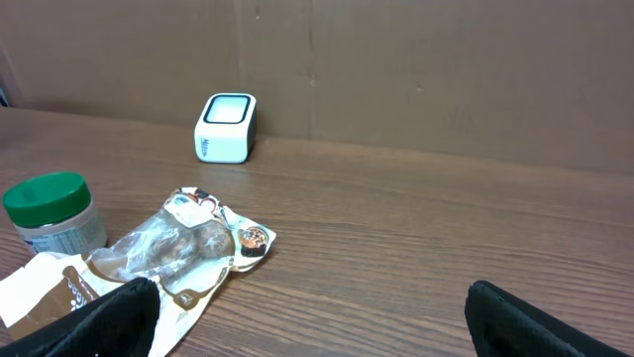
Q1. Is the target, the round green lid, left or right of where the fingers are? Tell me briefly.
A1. I'm going with left.

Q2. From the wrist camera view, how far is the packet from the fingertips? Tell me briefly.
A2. Something like 264 mm.

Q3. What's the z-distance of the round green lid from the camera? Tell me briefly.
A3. That's 300 mm.

